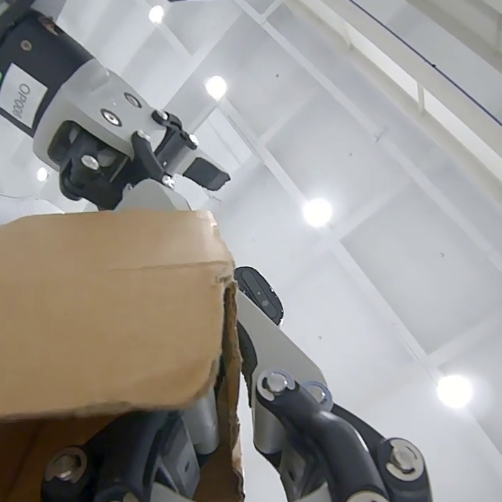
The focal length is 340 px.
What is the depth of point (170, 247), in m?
0.090
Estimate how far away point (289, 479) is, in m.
0.087
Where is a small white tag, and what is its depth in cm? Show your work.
Position in the image: (20, 91)
Edges: (2, 82), (38, 106)
Span in pixels = √((38 − 2)² + (106 − 82)²) = 43 px
True span ≈ 1.9 cm
Depth = focal length × true span ÷ span in pixels = 340 × 1.9 ÷ 43 = 15.0 cm
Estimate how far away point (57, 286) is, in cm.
7.5
